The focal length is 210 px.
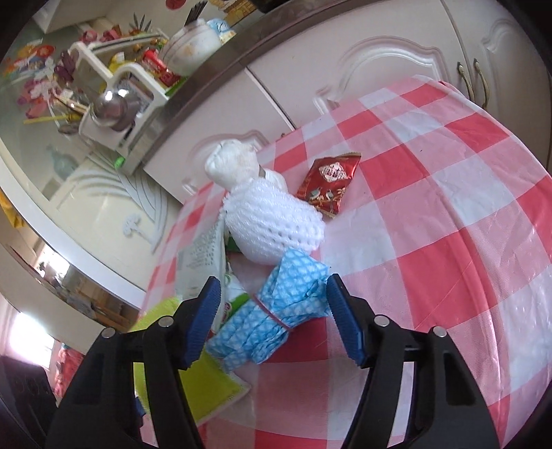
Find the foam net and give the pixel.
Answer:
(273, 225)

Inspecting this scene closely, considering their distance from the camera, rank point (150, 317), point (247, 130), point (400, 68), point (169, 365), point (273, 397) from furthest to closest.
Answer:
point (247, 130), point (400, 68), point (150, 317), point (273, 397), point (169, 365)

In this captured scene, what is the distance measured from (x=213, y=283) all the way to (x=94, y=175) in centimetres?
61.9

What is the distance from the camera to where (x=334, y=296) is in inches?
3.94

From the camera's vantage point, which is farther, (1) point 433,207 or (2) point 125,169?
(2) point 125,169

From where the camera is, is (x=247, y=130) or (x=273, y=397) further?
(x=247, y=130)

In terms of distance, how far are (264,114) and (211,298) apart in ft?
1.211

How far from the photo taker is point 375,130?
21.2cm

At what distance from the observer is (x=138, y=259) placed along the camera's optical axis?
520 mm

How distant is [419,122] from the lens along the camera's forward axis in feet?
0.563

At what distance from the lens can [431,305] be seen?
0.297 ft

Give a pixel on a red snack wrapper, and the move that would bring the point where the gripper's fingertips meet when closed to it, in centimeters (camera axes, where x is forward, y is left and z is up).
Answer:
[329,185], offset (5.8, -5.1, 7.3)

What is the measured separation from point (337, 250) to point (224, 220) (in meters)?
0.094

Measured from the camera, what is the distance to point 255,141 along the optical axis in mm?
417

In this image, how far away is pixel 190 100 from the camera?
0.334 m

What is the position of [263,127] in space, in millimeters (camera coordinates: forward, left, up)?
(391, 19, 196)

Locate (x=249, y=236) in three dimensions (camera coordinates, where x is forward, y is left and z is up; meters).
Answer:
(0.152, 0.017, -0.008)

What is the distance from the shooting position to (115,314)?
1756 mm

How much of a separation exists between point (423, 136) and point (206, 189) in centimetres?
42.2
